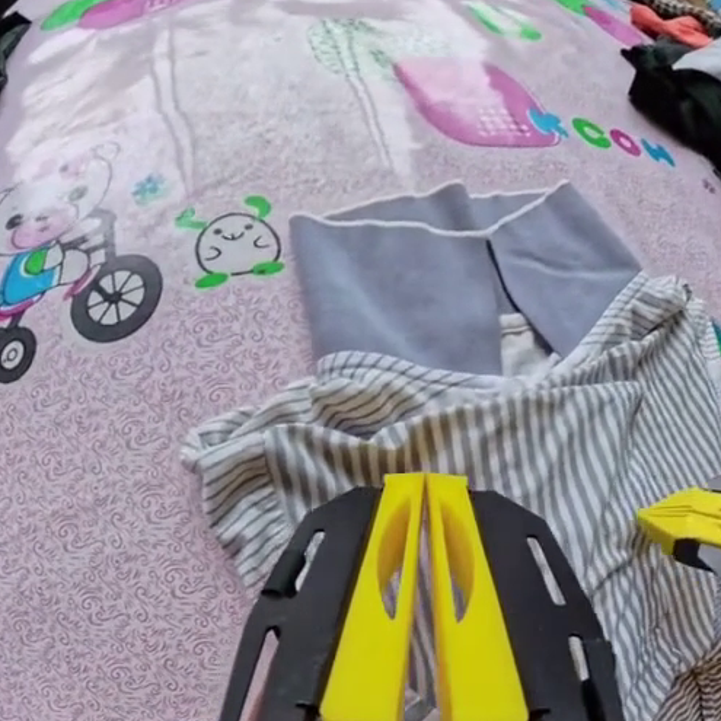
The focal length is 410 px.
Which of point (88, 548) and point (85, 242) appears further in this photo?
point (85, 242)

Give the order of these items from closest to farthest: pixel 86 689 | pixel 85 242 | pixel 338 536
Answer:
pixel 338 536
pixel 86 689
pixel 85 242

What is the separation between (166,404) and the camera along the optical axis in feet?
0.747

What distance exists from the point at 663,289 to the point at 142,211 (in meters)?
0.388

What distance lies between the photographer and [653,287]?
271 mm

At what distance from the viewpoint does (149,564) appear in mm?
194

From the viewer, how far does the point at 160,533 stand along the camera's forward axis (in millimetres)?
201

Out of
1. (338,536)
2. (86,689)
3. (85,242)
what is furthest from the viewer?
(85,242)

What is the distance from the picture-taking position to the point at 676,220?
36.8 cm

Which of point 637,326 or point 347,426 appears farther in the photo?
point 637,326

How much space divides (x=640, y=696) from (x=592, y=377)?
21.9 centimetres

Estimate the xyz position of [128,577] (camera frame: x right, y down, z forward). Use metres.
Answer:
(-0.136, 0.111, 0.189)

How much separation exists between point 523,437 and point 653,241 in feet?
0.953

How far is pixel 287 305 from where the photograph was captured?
0.844 ft

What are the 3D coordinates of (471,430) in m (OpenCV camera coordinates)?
(0.058, 0.035, 0.209)

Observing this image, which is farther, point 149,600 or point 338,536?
point 149,600

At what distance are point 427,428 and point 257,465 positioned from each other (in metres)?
0.088

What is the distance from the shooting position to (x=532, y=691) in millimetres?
49

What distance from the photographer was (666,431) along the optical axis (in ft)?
0.824

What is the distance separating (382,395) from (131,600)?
182 millimetres

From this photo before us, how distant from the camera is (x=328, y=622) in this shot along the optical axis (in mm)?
67

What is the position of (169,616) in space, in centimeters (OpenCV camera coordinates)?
(-11.2, 13.3, 18.4)

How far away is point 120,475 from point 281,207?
0.200 metres
